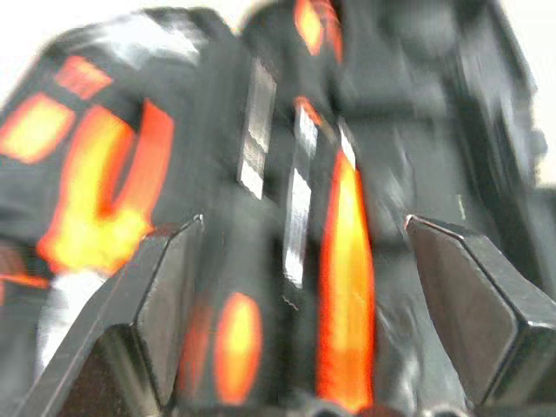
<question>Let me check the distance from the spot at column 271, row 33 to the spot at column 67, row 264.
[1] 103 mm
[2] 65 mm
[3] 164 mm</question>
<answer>[3] 164 mm</answer>
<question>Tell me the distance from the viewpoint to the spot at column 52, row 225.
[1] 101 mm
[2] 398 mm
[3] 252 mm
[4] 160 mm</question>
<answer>[4] 160 mm</answer>
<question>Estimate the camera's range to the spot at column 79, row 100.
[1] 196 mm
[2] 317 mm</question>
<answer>[1] 196 mm</answer>
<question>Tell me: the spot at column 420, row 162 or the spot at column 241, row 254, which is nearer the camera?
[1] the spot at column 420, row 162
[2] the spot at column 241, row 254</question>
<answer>[2] the spot at column 241, row 254</answer>
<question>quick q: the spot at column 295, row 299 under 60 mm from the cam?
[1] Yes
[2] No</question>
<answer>[2] No</answer>
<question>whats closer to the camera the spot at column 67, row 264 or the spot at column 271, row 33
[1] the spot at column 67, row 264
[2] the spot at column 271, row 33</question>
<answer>[1] the spot at column 67, row 264</answer>
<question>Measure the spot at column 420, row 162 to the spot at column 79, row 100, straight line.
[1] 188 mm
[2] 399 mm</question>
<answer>[1] 188 mm</answer>
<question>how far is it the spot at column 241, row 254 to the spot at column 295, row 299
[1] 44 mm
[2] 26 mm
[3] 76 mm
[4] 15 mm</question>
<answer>[2] 26 mm</answer>
